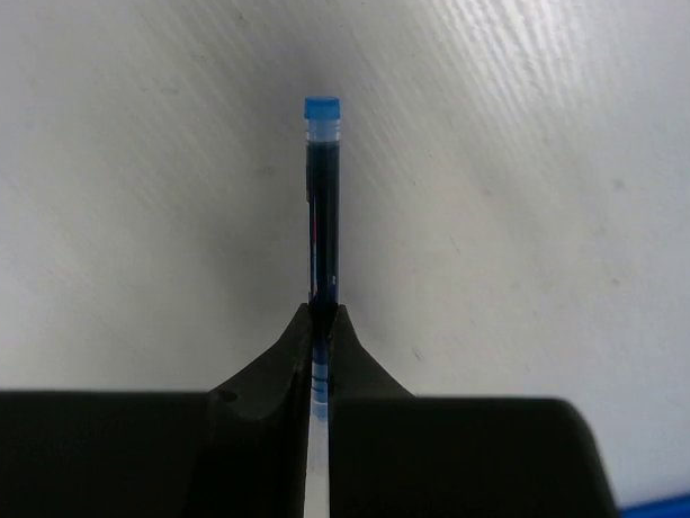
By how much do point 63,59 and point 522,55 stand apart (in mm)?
150

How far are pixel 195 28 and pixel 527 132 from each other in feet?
0.369

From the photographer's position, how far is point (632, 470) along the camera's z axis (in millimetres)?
229

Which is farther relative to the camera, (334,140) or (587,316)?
(587,316)

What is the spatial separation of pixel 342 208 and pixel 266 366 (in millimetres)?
87

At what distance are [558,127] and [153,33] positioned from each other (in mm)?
135

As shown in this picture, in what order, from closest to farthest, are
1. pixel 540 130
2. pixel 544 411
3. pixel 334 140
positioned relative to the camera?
pixel 544 411 < pixel 334 140 < pixel 540 130

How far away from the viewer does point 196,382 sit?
0.221m

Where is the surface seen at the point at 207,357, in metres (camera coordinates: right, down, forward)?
(-0.066, 0.048, 0.211)

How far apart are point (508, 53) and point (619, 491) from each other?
0.239m

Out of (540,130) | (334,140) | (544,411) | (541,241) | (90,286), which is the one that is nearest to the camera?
(544,411)

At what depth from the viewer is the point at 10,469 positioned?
0.030m

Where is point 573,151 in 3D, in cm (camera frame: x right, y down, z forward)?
(7.7, -3.6, 14.9)

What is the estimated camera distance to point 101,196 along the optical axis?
172 mm

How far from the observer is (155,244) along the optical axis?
7.13 inches

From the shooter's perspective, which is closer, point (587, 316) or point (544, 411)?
point (544, 411)

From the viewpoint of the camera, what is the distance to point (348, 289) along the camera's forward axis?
185 mm

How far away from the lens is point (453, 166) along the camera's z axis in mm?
155

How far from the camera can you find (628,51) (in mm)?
132

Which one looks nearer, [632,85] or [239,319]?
[632,85]

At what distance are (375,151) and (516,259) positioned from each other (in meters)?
0.070

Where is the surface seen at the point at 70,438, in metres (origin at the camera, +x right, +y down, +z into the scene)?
(-0.020, 0.013, 0.031)

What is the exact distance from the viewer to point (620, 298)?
17.6 centimetres
